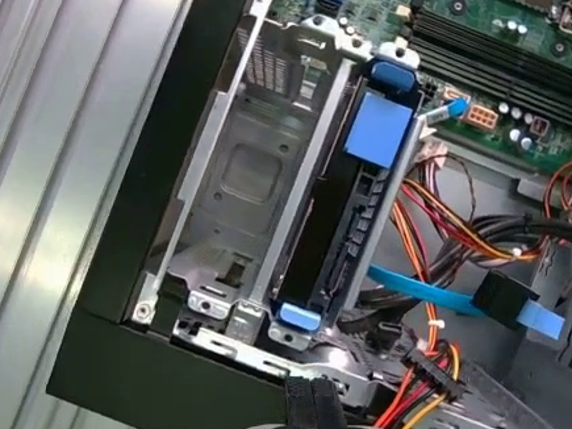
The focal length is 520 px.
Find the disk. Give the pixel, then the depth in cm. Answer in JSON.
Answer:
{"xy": [355, 224], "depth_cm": 21.8}

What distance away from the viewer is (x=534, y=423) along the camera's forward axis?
0.261 meters

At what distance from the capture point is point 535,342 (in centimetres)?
34.4

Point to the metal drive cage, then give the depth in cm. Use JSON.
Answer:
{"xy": [232, 162], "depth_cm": 36.6}

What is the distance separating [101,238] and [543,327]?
0.525 feet

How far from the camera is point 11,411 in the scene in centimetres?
37.5

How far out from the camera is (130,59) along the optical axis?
36.7 cm

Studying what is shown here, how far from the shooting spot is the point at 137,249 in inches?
7.73

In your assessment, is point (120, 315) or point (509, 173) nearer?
point (120, 315)

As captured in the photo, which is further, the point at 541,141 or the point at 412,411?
the point at 541,141

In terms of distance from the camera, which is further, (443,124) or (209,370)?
(443,124)

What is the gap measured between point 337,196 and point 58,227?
24.0 cm

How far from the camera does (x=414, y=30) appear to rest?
1.130 feet

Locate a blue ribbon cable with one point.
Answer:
(475, 296)

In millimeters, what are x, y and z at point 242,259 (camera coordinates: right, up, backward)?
(-29, -30, -344)

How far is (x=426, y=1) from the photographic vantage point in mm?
350

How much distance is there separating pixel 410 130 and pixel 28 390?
1.078ft

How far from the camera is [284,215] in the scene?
0.712 ft

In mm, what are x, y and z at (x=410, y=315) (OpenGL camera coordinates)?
(89, -72, -374)

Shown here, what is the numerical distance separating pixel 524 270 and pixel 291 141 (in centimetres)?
19.1
